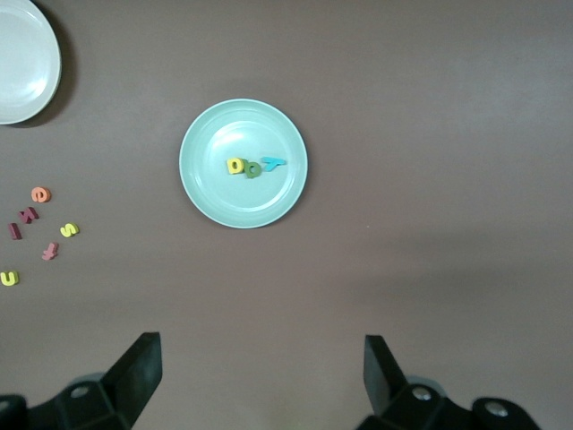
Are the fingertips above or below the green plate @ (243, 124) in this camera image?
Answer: In the camera image, the fingertips are below the green plate @ (243, 124).
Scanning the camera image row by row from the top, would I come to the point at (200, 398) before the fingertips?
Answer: No.
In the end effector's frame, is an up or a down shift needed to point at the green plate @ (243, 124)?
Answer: You'd move up.
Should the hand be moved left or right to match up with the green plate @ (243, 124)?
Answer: It's left for the green plate @ (243, 124).
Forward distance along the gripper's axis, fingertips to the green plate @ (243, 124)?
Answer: Something like 406 mm.
